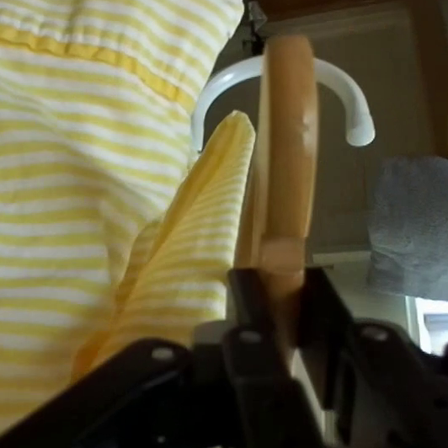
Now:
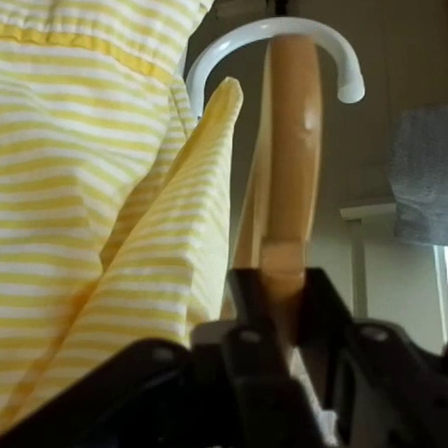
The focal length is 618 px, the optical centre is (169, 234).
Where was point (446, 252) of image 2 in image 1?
[418, 303]
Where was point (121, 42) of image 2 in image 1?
[148, 61]
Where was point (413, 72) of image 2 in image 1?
[385, 123]
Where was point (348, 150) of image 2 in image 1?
[321, 195]
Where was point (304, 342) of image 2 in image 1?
on the gripper
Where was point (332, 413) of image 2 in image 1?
moved
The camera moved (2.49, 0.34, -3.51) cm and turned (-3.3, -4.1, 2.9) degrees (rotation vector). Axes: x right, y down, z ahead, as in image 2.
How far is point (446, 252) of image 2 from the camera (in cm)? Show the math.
In image 1: (418, 303)
Lens distortion: small
Without the rotation = (418, 303) rotated by (3.3, 4.1, -2.9) degrees = (472, 255)
Disparity in x = 472 − 446 = 26 px
Pixels from centre = 472 − 169 = 303 px
Depth = (focal length × move right − pixels from centre × move ahead) / disparity = (618 × 2.49 − 303 × (-3.51)) / 26 = (1538.82 − (-1063.53)) / 26 = 2602.35 / 26 = 100.1 cm
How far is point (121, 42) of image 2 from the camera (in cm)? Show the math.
In image 1: (148, 61)
Lens distortion: small
Without the rotation = (148, 61) rotated by (3.3, 4.1, -2.9) degrees = (182, 22)
Disparity in x = 182 − 121 = 61 px
Pixels from centre = 182 − 169 = 13 px
Depth = (focal length × move right − pixels from centre × move ahead) / disparity = (618 × 2.49 − 13 × (-3.51)) / 61 = (1538.82 − (-45.63)) / 61 = 1584.45 / 61 = 26.0 cm
